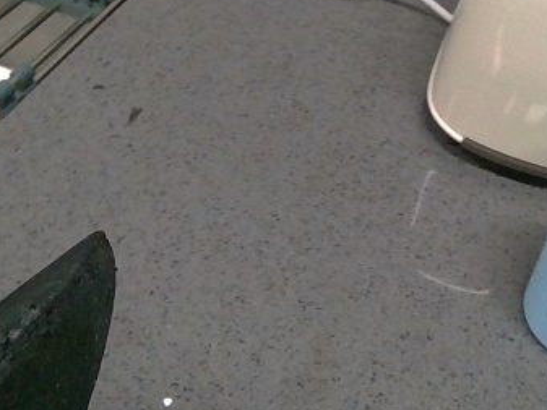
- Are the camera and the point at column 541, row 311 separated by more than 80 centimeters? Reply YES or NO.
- NO
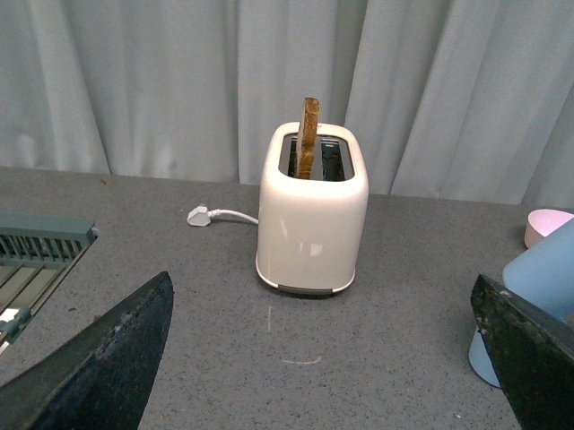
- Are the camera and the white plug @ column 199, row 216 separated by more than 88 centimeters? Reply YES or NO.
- NO
